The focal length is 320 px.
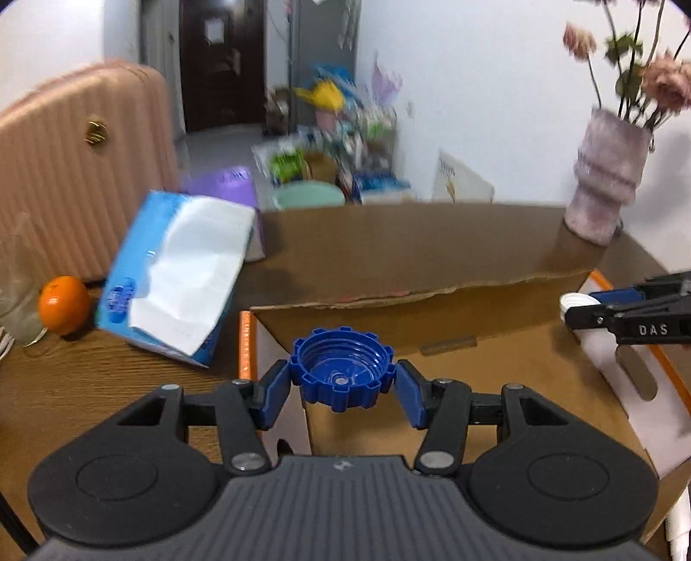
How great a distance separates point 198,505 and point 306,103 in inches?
113.83

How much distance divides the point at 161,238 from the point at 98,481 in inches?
8.84

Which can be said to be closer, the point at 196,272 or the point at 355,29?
the point at 196,272

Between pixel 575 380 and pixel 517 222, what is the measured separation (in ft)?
1.03

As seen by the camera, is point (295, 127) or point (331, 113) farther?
point (295, 127)

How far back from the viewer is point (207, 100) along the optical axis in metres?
3.53

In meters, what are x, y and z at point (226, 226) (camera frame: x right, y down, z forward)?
(-0.089, -0.047, 0.231)

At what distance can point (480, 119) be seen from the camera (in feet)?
3.40

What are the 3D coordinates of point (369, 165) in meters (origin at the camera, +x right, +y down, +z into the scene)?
(0.152, -0.754, 1.889)

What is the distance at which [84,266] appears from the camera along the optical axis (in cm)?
27.8

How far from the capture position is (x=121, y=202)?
10.03 inches

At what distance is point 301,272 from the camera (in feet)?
1.13

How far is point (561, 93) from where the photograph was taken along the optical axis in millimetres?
634

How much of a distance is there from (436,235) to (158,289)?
0.34m

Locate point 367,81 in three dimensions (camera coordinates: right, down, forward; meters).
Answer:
(0.176, -1.557, 2.071)

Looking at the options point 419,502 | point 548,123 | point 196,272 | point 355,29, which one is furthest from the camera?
point 355,29

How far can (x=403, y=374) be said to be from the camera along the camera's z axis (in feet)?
0.42

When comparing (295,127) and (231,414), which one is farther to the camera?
(295,127)

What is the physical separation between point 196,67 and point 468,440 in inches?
185.01

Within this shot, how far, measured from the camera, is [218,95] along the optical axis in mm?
3530

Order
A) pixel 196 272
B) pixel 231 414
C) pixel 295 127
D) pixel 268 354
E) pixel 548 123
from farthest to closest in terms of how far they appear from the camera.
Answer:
pixel 295 127, pixel 548 123, pixel 196 272, pixel 268 354, pixel 231 414

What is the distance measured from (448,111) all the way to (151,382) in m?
1.46

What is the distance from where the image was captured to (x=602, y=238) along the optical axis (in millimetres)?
440
